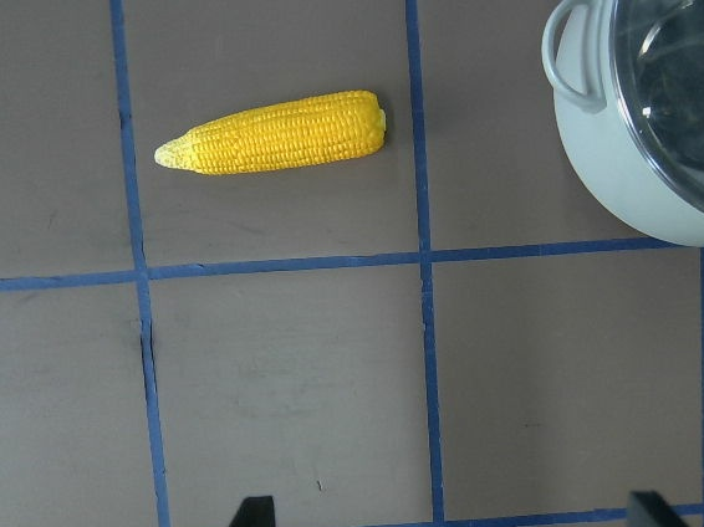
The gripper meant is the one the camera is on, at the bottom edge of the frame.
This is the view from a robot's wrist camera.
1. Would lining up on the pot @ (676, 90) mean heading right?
Yes
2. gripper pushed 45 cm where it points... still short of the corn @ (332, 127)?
No
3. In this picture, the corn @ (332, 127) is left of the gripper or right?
Looks like left.
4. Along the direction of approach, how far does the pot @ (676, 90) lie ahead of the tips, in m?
0.292 m or so.
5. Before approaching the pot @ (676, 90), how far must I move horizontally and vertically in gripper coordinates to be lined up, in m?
The sideways and vertical offset from the gripper's axis to the pot @ (676, 90) is 0.194 m right and 0.186 m up.
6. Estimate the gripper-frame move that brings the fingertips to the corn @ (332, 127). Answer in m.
Go 0.064 m left, 0.158 m up and 0.292 m forward.
